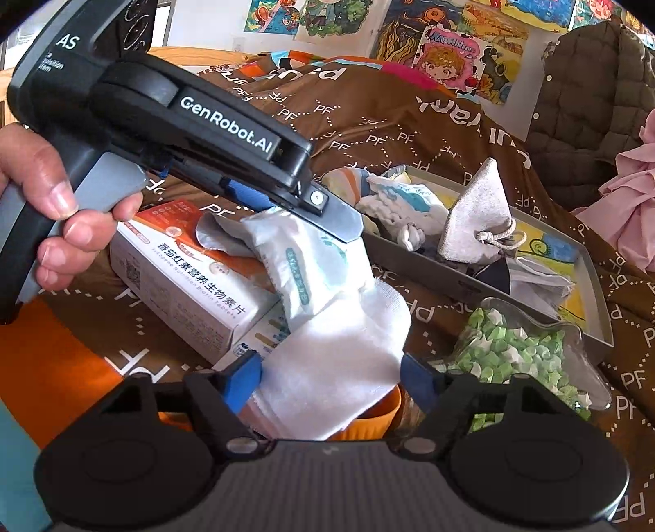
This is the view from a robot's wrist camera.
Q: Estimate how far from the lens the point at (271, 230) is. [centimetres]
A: 18.5 centimetres, roughly.
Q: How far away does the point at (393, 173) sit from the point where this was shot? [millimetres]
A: The point at (393, 173) sits about 458 millimetres away.
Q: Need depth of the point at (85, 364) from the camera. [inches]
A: It's 5.0 inches away.
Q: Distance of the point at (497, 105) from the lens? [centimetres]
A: 84.6 centimetres, roughly.
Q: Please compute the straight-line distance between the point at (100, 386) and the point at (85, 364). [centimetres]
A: Roughly 1.6 centimetres in a straight line.
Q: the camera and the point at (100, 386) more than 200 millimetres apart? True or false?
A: false
